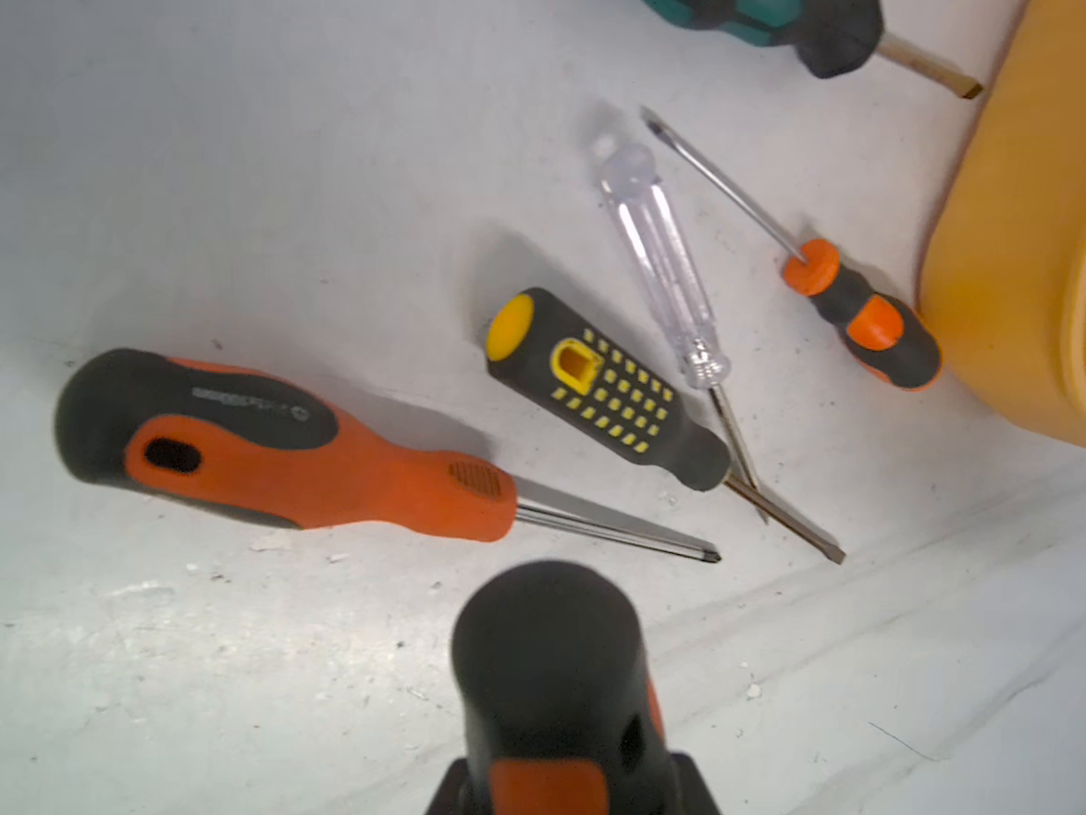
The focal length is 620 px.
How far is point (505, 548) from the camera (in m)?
0.193
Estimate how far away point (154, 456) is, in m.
0.118
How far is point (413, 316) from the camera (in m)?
0.163
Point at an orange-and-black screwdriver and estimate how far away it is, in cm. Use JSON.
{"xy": [203, 434], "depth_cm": 12.0}
